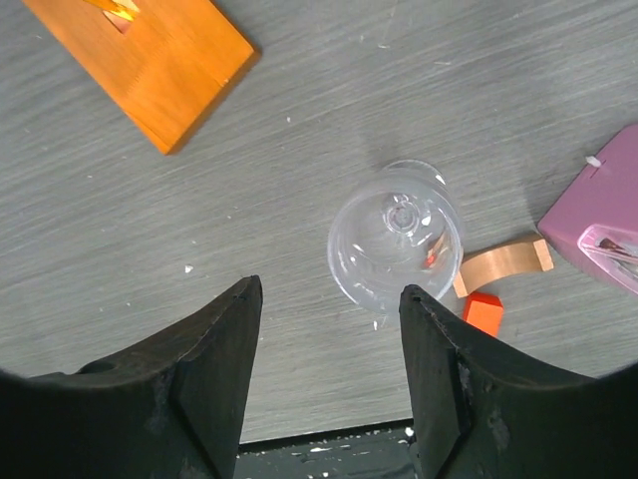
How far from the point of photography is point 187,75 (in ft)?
1.174

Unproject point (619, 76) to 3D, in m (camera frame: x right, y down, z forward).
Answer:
(0.219, -0.119, 0.302)

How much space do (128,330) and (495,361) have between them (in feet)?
1.464

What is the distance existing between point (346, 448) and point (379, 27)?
1.247 feet

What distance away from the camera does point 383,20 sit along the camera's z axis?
0.333 metres

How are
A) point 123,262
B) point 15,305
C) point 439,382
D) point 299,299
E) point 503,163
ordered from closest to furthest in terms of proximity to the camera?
point 439,382
point 503,163
point 299,299
point 123,262
point 15,305

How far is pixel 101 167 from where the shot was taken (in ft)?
1.375

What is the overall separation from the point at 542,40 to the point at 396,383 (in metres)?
0.306

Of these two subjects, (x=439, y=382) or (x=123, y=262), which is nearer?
(x=439, y=382)

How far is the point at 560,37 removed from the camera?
0.306 m

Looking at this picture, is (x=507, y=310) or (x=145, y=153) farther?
(x=145, y=153)

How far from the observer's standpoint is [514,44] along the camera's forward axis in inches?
12.37

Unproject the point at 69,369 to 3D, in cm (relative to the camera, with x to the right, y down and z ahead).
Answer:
(-27.5, 14.4, 48.3)

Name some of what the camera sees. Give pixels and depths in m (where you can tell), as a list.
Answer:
- tan strip (501, 265): 0.333 m
- glass (395, 238)

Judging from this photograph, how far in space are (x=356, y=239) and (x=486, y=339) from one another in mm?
111

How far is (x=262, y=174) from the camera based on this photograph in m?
0.382

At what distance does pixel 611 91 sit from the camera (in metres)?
0.305

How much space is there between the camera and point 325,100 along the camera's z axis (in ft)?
1.168
